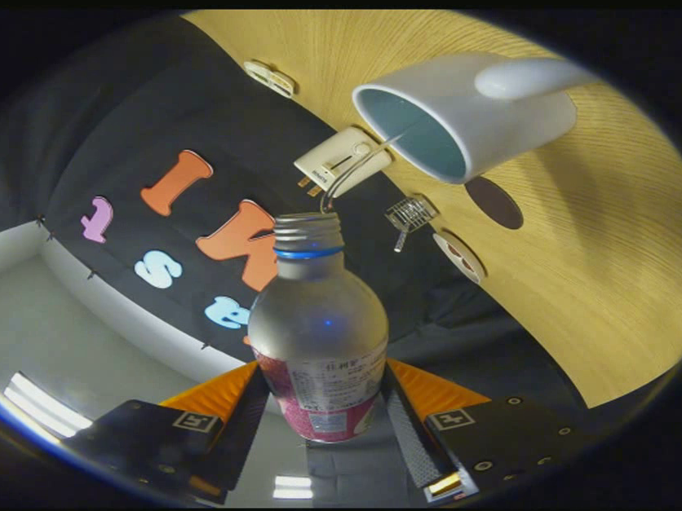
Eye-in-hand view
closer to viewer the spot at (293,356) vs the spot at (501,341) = The spot at (293,356).
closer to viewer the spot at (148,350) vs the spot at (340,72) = The spot at (340,72).
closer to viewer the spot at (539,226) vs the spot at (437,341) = The spot at (539,226).
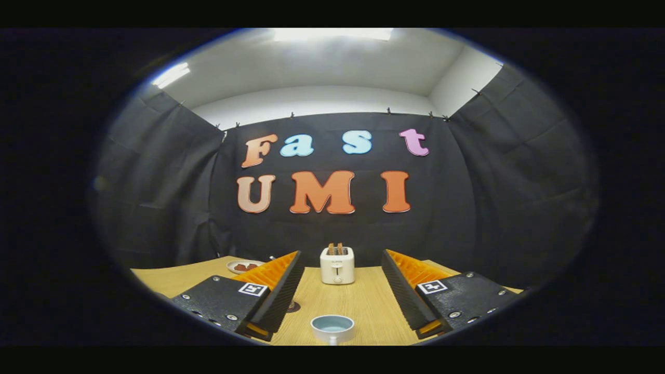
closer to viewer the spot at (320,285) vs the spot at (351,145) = The spot at (320,285).
